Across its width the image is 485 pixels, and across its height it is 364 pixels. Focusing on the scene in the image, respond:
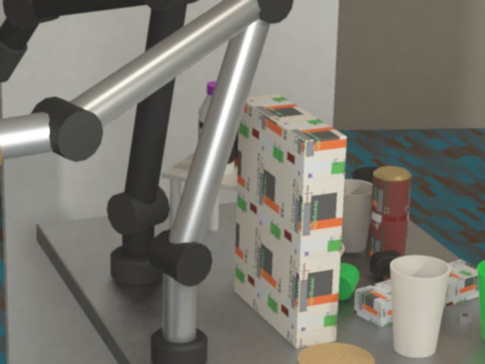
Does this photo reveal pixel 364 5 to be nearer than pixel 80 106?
No

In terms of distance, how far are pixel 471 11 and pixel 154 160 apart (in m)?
2.986

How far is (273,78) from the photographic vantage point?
8.411ft

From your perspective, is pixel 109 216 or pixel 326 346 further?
pixel 109 216

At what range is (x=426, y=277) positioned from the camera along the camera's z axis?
194.0cm

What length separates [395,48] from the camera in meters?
4.874

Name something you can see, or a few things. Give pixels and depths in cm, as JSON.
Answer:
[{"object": "plug", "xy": [383, 264], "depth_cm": 213.1}, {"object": "can", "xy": [389, 210], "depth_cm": 215.8}]

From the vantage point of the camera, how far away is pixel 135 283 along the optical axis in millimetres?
2095

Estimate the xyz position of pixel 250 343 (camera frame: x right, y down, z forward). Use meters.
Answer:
(0.010, 0.204, 1.941)

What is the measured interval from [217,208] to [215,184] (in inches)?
18.73

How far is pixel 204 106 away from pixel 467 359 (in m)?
0.507

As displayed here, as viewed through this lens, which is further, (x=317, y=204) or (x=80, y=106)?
(x=317, y=204)

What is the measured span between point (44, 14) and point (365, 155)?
2.650 meters

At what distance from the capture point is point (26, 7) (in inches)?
84.51

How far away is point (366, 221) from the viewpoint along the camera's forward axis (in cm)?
222.1

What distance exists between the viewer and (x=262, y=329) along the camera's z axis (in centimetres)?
198.2

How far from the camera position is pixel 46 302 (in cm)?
254.9

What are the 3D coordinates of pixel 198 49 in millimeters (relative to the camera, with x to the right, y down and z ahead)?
(-48, -145, 1687)
